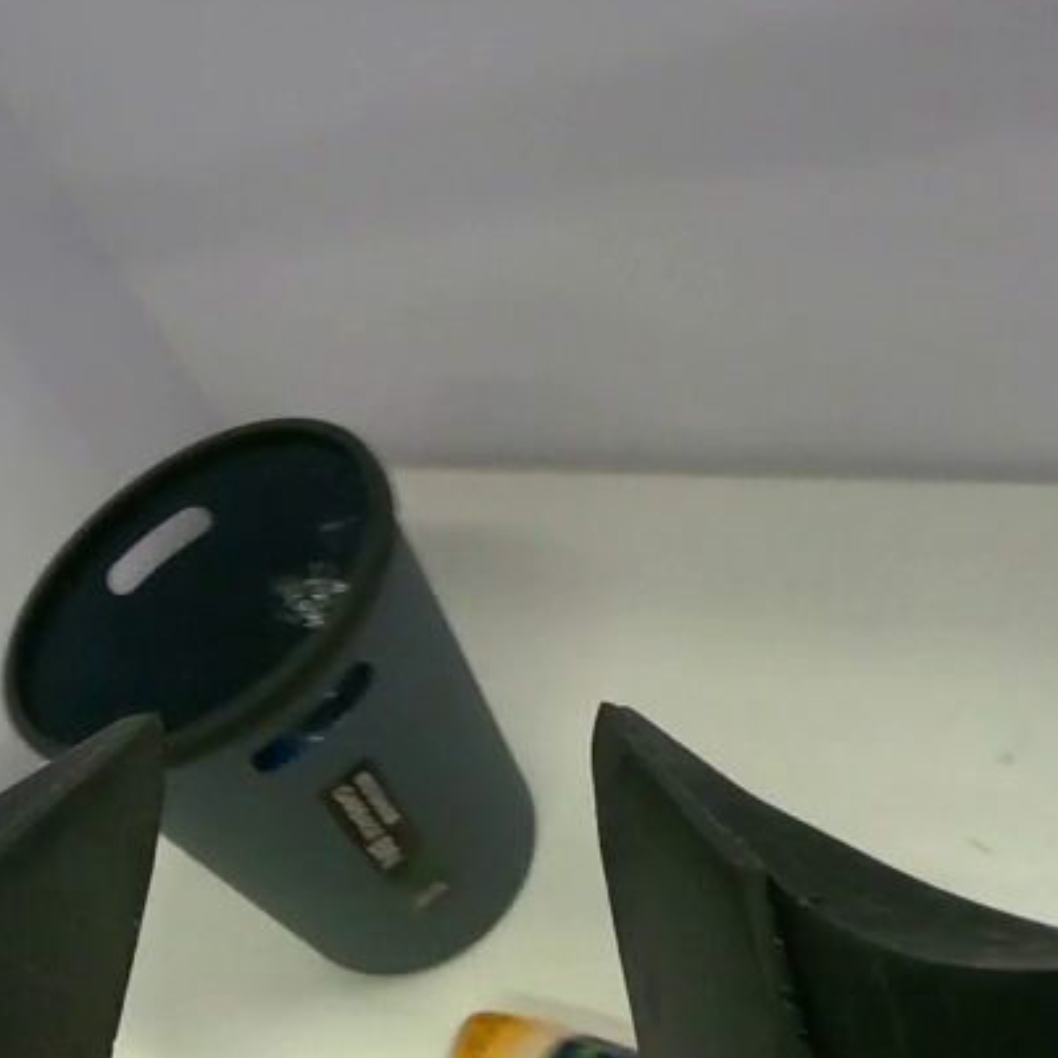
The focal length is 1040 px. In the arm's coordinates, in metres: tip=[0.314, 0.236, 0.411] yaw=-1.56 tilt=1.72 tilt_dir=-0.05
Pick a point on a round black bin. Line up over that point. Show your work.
Round black bin: pixel (246, 601)
Going straight down, the gripper lands: below the picture
Offset right in the picture: about -0.180 m
Offset up in the picture: about 0.322 m
Picture right, in the arm's axes = (cos(yaw), sin(yaw)) = (cos(-1.56), sin(-1.56)) = (0.011, -1.000)
Picture up, in the arm's axes = (-sin(yaw), cos(yaw)) = (1.000, 0.011)
Move = offset right * picture right + offset up * picture up = -0.180 * (0.011, -1.000) + 0.322 * (1.000, 0.011) = (0.320, 0.184) m
Target = tip + move = (0.314, 0.236) + (0.320, 0.184) = (0.634, 0.420) m
Distance to move = sqrt(0.320^2 + 0.184^2) = 0.369 m
Lined up already (within 0.02 m)? 0.369 >= 0.02, so no
